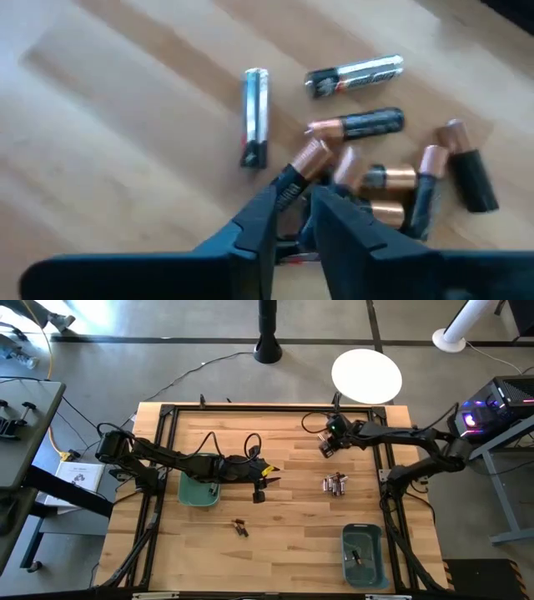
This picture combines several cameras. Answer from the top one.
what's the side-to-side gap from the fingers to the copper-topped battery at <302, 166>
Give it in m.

0.004 right

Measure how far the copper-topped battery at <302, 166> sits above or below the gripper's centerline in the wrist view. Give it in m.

0.001 up

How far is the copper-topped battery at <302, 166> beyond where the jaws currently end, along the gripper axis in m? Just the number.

0.027

